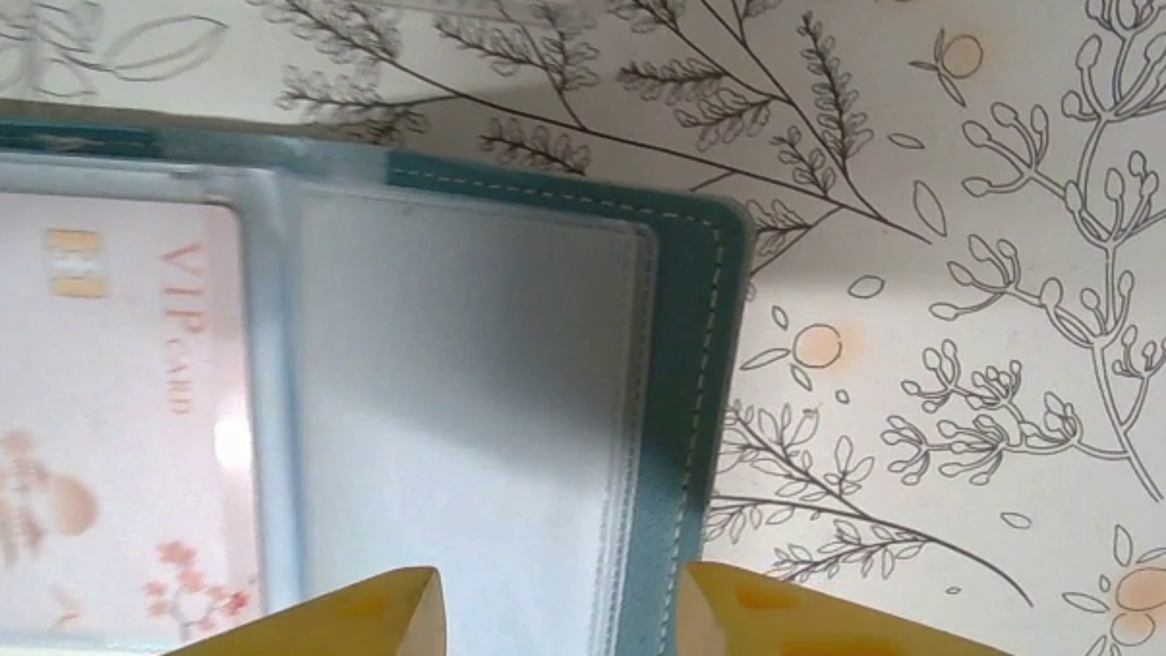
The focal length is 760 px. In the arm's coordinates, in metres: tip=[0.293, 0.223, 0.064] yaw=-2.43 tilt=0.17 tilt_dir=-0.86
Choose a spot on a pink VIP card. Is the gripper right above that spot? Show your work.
Pink VIP card: pixel (93, 409)
Spot straight below the gripper: (560, 532)
Gap right in the image ~ -0.081 m
Gap up in the image ~ 0.010 m
Image right, in the arm's axes = (cos(yaw), sin(yaw)) = (cos(-2.43), sin(-2.43)) = (-0.757, -0.653)
Image up, in the arm's axes = (-sin(yaw), cos(yaw)) = (0.653, -0.757)
Move = gap right * image right + gap up * image up = -0.081 * (-0.757, -0.653) + 0.010 * (0.653, -0.757) = (0.068, 0.045) m
Target = tip + move = (0.293, 0.223) + (0.068, 0.045) = (0.361, 0.268) m
Length of the move = sqrt(0.068**2 + 0.045**2) = 0.082 m
Lined up (within 0.02 m)? 0.082 >= 0.02, so no
